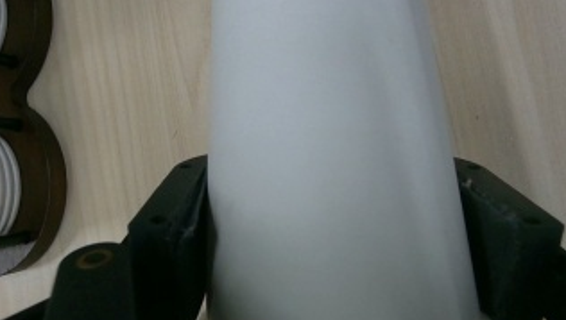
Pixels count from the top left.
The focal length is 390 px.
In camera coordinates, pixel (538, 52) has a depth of 15.1 centimeters.
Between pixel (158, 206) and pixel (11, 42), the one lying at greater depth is pixel (11, 42).
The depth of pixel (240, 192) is 6.5 centimeters.
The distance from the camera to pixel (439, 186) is 6.4 centimeters.
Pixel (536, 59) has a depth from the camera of 15.1 centimeters.
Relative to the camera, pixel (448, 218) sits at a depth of 6.3 centimeters.
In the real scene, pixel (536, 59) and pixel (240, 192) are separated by 14.6 centimeters, point to point.
